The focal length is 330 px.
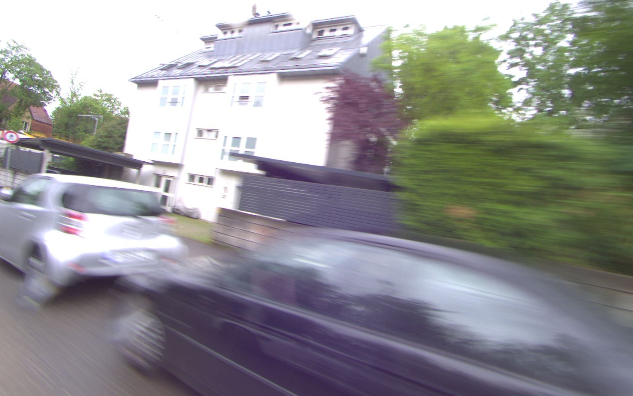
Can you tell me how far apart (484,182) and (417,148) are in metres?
1.32

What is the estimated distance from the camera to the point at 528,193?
16.9 feet

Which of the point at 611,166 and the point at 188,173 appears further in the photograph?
the point at 188,173

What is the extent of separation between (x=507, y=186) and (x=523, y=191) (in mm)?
225

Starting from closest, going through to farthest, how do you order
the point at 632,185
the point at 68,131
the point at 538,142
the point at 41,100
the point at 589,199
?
the point at 589,199
the point at 538,142
the point at 632,185
the point at 41,100
the point at 68,131

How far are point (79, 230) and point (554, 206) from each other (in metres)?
6.73

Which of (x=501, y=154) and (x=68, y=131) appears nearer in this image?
(x=501, y=154)

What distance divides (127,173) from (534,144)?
79.1 ft

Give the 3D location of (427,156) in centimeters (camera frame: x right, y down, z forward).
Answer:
(199, -88, 593)

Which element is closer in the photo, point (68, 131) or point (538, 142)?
point (538, 142)

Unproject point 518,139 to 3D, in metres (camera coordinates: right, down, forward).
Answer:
(3.22, -1.03, 5.21)

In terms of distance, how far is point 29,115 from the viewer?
51.3m

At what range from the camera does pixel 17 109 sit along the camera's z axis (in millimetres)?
45319

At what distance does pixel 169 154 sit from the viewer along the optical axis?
65.5 feet

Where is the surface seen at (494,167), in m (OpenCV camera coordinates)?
(2.89, -0.62, 5.34)

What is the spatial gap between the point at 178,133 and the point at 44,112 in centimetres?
4335

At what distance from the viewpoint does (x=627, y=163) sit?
531 centimetres

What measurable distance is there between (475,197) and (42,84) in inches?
2286

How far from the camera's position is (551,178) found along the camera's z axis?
502 centimetres

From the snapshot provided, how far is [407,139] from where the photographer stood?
20.3ft

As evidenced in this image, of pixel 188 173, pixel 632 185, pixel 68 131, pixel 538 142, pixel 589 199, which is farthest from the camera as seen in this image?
pixel 68 131

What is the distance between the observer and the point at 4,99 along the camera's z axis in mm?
49177

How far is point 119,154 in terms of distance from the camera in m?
22.7
